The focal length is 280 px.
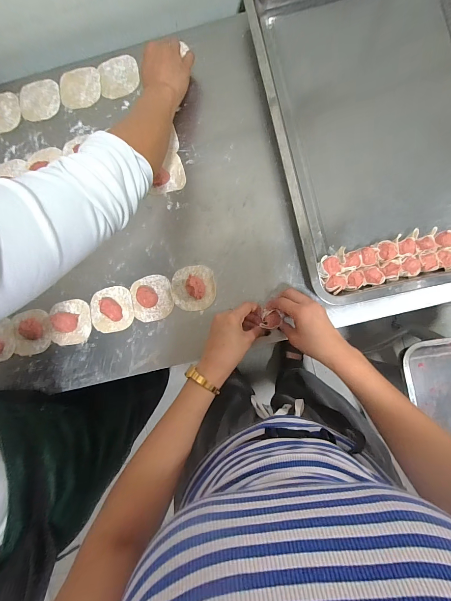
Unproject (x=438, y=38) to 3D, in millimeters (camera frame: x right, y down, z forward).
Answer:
(392, -482, 508)

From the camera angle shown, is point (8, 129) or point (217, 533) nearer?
point (217, 533)

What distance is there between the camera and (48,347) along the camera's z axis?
0.508 meters

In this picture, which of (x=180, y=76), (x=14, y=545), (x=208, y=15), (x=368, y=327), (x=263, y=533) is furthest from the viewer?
(x=368, y=327)

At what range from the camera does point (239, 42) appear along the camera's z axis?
1.685ft

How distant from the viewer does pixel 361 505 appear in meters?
0.188

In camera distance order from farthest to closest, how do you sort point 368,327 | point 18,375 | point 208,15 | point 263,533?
point 368,327 → point 208,15 → point 18,375 → point 263,533

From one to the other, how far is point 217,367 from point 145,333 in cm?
17.0

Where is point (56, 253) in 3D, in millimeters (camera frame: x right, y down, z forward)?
(-154, -43, 259)

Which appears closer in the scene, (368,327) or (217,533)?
(217,533)

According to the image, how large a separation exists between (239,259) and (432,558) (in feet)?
1.336

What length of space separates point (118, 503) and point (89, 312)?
0.313m

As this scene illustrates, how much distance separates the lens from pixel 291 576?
0.156 metres

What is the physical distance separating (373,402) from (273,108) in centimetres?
46.4

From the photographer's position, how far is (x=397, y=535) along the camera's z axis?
0.166 metres

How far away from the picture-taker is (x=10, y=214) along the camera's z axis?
225mm

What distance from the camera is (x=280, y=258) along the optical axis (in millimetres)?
487

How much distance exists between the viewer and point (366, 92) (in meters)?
0.657

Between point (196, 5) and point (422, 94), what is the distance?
0.494 meters

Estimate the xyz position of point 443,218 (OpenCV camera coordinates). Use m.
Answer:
(0.367, -0.139, 0.469)

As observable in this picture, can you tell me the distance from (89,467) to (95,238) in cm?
38.5

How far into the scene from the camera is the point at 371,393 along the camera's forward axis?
349mm

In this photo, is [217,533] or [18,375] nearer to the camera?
[217,533]
